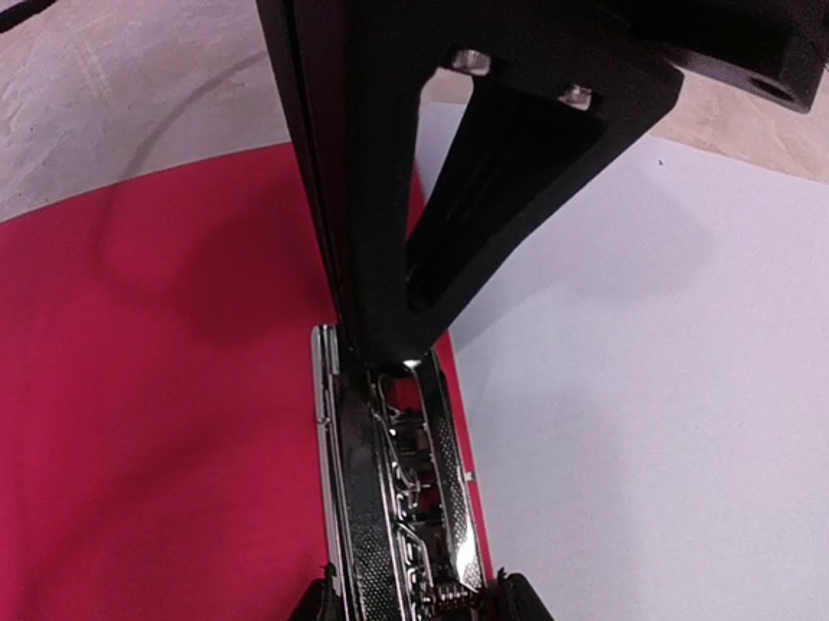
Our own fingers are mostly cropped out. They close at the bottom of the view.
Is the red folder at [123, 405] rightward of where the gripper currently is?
Nope
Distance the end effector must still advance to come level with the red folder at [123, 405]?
3.6 cm or so.
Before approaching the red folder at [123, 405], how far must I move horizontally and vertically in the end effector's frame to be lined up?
You'd move 7.5 cm to the left and 2.2 cm up.
